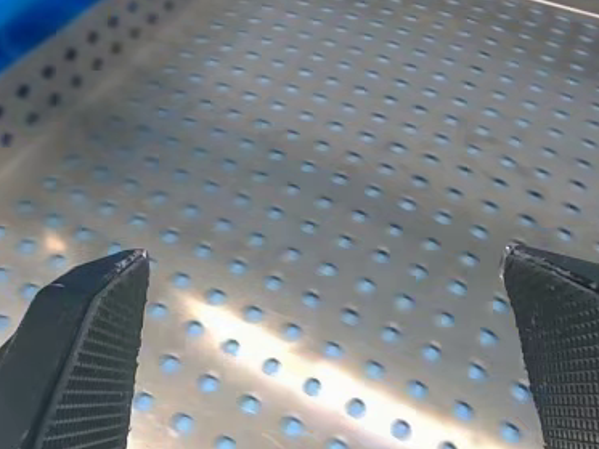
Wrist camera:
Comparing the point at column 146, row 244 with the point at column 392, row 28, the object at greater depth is the point at column 392, row 28.
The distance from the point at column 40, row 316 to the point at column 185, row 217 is 0.190 m.
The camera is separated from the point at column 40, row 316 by 0.074 m.
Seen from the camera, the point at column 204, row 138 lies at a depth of 0.295 m.
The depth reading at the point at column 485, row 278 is 0.260 m.
